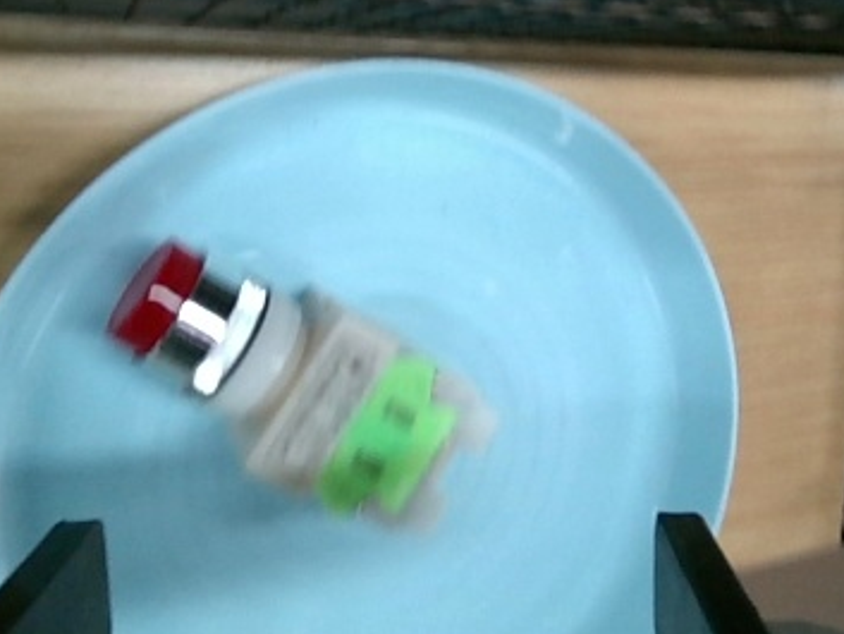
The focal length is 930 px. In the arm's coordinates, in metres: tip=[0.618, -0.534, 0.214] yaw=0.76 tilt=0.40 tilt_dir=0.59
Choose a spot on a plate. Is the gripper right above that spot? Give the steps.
Plate: at (594, 252)
Spot straight below the gripper: (329, 455)
Error right in the picture ≈ 0.079 m
Error up in the picture ≈ 0.031 m
Picture right, in the arm's axes = (cos(yaw), sin(yaw)) = (cos(0.76), sin(0.76)) = (0.725, 0.689)
Picture up, in the arm's axes = (-sin(yaw), cos(yaw)) = (-0.689, 0.725)
Move = error right × picture right + error up × picture up = 0.079 × (0.725, 0.689) + 0.031 × (-0.689, 0.725) = (0.036, 0.077) m
New position = tip + move = (0.618, -0.534) + (0.036, 0.077) = (0.654, -0.457) m
Length of the move = √(0.036² + 0.077²) = 0.085 m
Lined up (within 0.02 m)? 0.085 ≥ 0.02, so no
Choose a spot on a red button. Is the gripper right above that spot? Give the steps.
Red button: at (290, 379)
Spot straight below the gripper: (329, 455)
Error right in the picture ≈ -0.006 m
Error up in the picture ≈ 0.015 m
Picture right, in the arm's axes = (cos(yaw), sin(yaw)) = (cos(0.76), sin(0.76)) = (0.725, 0.689)
Picture up, in the arm's axes = (-sin(yaw), cos(yaw)) = (-0.689, 0.725)
Move = error right × picture right + error up × picture up = -0.006 × (0.725, 0.689) + 0.015 × (-0.689, 0.725) = (-0.015, 0.007) m
New position = tip + move = (0.618, -0.534) + (-0.015, 0.007) = (0.603, -0.527) m
Length of the move = √((-0.015)² + 0.007²) = 0.017 m
Lined up (within 0.02 m)? 0.017 < 0.02, so yes
